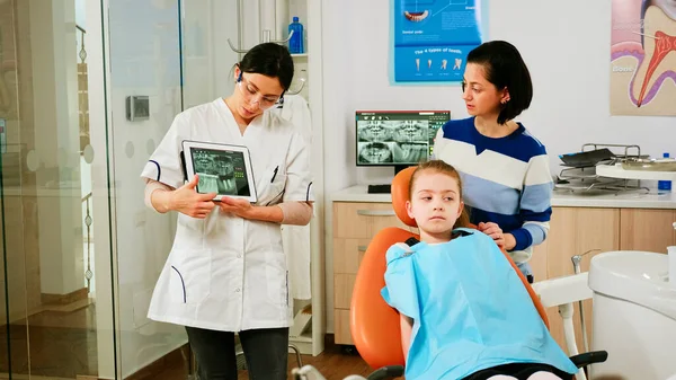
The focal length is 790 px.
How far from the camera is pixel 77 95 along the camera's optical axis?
2514mm

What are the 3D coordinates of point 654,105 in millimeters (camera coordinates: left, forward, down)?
(-1520, 3799, -406)

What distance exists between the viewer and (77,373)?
257cm

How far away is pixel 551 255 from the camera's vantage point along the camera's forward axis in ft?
11.4

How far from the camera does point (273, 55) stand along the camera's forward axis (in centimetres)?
204

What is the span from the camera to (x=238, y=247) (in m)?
2.06

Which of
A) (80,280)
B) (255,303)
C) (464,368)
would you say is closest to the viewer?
(464,368)

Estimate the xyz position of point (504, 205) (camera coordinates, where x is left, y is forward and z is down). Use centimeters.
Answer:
(-42, 201, 4)

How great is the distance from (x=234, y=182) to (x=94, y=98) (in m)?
0.77

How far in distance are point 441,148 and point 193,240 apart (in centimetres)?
69

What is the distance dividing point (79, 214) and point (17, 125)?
1.18 feet

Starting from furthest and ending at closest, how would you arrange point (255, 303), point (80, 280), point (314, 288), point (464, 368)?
point (314, 288) → point (80, 280) → point (255, 303) → point (464, 368)

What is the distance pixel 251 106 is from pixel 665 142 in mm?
2486

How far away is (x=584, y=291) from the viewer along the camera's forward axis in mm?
2014

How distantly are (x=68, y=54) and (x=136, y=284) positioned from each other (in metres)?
0.86

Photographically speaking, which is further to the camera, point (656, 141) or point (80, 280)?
point (656, 141)

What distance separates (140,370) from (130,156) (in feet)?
2.59

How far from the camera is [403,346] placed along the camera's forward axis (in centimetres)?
185

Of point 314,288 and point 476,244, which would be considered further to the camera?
point 314,288

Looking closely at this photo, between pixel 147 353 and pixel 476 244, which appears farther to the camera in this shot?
pixel 147 353

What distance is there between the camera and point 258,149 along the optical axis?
2.13m

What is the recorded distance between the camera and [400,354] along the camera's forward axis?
1.87 metres

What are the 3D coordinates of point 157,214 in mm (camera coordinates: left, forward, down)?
(683, 2982, 94)
